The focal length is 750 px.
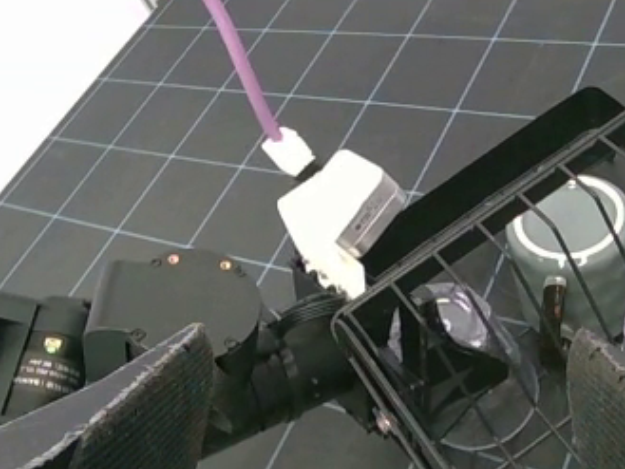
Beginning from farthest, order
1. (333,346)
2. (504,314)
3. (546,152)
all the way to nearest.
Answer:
(546,152), (504,314), (333,346)

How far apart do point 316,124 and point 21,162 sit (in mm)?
412

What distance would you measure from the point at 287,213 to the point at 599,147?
151 mm

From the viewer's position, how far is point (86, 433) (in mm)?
95

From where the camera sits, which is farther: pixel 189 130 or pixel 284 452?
pixel 189 130

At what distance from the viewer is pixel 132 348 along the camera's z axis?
0.310 m

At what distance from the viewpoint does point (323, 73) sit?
855 millimetres

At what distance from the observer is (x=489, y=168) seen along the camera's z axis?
0.598m

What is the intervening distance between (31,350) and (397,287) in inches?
6.38

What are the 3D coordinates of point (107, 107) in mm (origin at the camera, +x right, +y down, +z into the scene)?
(-256, -160, 981)

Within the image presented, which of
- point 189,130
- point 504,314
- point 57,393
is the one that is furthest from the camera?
point 189,130

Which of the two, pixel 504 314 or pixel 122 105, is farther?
pixel 122 105

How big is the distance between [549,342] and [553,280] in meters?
0.056

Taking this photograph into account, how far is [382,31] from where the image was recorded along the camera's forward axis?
86.2 centimetres

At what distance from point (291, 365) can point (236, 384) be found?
0.149 feet

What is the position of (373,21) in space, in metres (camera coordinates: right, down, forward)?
(0.073, -0.250, 0.881)

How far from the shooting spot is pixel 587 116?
1.979 ft

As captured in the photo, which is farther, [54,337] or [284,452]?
[284,452]

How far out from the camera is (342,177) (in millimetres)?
362

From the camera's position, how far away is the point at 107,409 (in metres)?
0.104

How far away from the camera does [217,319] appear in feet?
1.027

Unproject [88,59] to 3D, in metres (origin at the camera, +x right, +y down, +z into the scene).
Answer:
(-0.304, -0.239, 1.068)

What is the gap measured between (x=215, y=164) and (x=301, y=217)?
47.8cm
